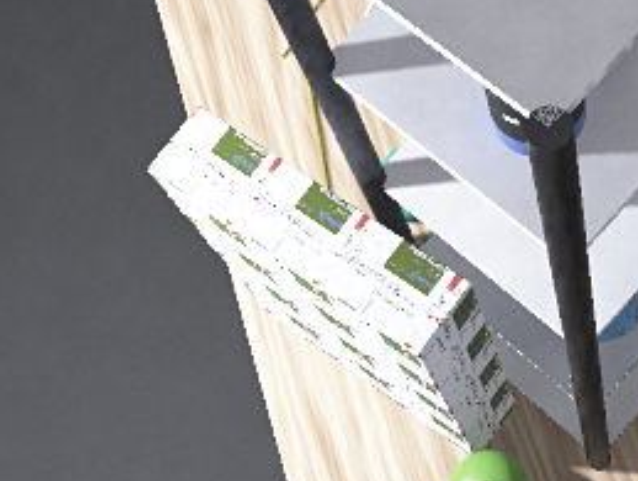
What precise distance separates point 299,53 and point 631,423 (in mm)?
504

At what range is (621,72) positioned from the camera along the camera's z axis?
0.649 metres

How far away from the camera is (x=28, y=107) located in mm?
2073

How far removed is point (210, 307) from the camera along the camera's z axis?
1887 mm

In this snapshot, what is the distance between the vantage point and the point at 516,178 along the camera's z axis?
2.105 ft

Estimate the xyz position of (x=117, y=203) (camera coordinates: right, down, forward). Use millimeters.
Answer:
(-293, -54, 1979)

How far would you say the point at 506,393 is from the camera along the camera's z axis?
100.7 centimetres

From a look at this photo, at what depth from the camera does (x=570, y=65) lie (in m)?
0.495

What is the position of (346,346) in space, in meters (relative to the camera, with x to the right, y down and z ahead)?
(0.020, 0.077, 0.974)

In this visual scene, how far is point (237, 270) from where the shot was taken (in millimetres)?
1011

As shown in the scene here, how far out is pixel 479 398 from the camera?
94.8 centimetres
